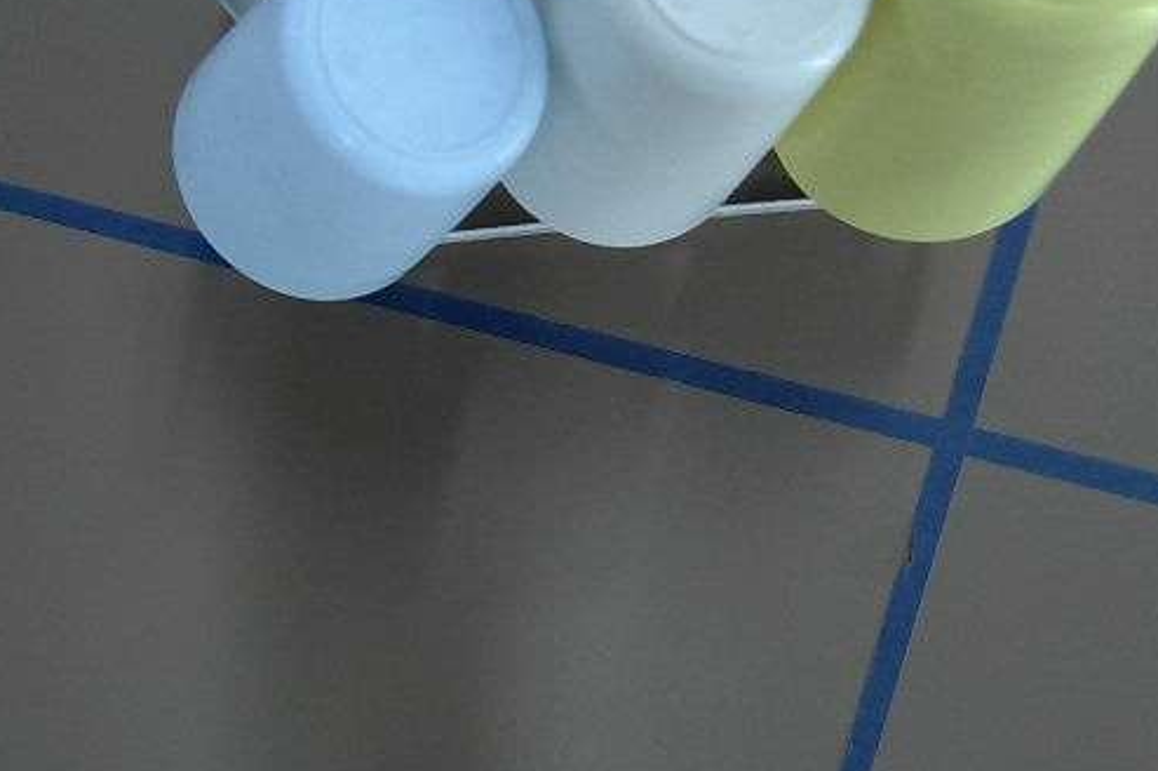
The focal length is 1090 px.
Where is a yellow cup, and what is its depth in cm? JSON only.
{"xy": [987, 38], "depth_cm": 20.4}
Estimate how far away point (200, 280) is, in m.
0.380
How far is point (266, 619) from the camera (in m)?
0.382
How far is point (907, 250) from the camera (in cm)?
35.4
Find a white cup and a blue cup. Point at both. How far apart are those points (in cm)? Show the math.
White cup: at (694, 38), depth ≈ 20.3 cm
Blue cup: at (365, 99), depth ≈ 20.8 cm
Gap in the image plane ≈ 6.3 cm
Depth gap = 20.8 − 20.3 = 0.5 cm
Distance = √(gap in the image plane² + depth gap²) = √(6.3² + 0.5²) = 6.3 cm
